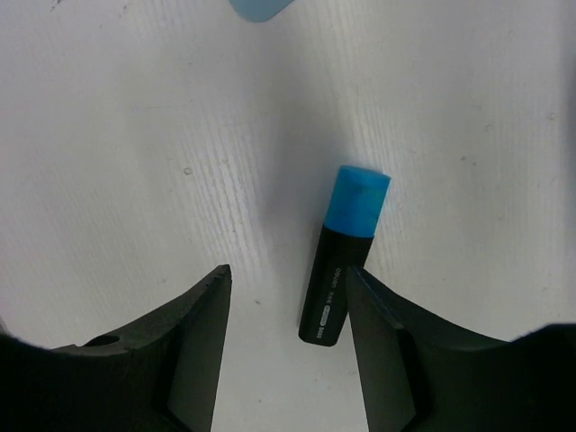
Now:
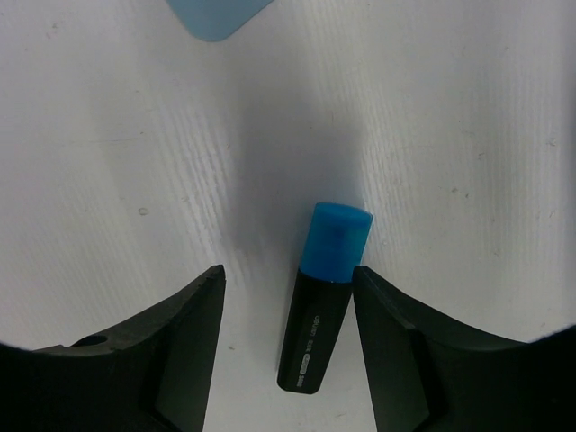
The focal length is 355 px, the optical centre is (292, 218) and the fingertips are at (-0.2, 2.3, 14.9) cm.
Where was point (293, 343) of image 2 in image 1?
[316, 294]
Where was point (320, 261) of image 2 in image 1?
[343, 218]
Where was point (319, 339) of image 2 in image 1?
[338, 292]
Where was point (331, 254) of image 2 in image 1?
[353, 212]
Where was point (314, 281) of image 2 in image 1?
[337, 235]
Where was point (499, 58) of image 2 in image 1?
[503, 45]
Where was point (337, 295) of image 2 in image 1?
[358, 248]
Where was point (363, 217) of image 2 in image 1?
[381, 180]
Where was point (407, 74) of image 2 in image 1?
[421, 56]
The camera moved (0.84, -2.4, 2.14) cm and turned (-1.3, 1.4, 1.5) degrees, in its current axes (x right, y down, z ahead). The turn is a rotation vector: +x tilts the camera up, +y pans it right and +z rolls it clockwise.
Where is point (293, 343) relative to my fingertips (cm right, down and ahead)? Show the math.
Same point in image 1: (316, 294)
Lens distortion: small
Corrected for the turn = (316, 294) rotated by (1.3, -1.4, -1.5) degrees = (309, 285)
Shift in y = 285 − 343 = -58 px
Pixels from centre = 285 − 218 = 67 px
Depth = (focal length × move down − pixels from centre × move ahead) / shift = (355 × (-2.4) − 67 × 2.14) / (-58) = (-852 − 143.38) / (-58) = -995.38 / (-58) = 17.2 cm
Right of the camera = (x − centre x) × depth / focal length = (293 − 292) × 17.2 / 355 = 0.0 cm
Down from the camera = (y − centre y) × depth / focal length = (343 − 218) × 17.2 / 355 = 6.1 cm
From the fingertips = (right, down, depth) − fingertips = (0.0, 6.1, 17.2) − (-0.2, 2.3, 14.9) = (0.2, 3.8, 2.3) cm
Is that point where the fingertips would close? no
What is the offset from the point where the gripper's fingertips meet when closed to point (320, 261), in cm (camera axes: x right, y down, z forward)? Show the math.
Same point in image 1: (343, 218)
Lens distortion: small
Corrected for the turn = (343, 218) rotated by (1.3, -1.4, -1.5) degrees = (334, 209)
Shift in y = 209 − 261 = -52 px
Pixels from centre = 209 − 218 = -9 px
Depth = (focal length × move down − pixels from centre × move ahead) / shift = (355 × (-2.4) − (-9) × 2.14) / (-52) = (-852 − (-19.26)) / (-52) = -832.74 / (-52) = 16.0 cm
Right of the camera = (x − centre x) × depth / focal length = (320 − 292) × 16.0 / 355 = 1.3 cm
Down from the camera = (y − centre y) × depth / focal length = (261 − 218) × 16.0 / 355 = 1.9 cm
From the fingertips = (right, down, depth) − fingertips = (1.3, 1.9, 16.0) − (-0.2, 2.3, 14.9) = (1.5, -0.4, 1.1) cm
Is that point where the fingertips would close? maybe
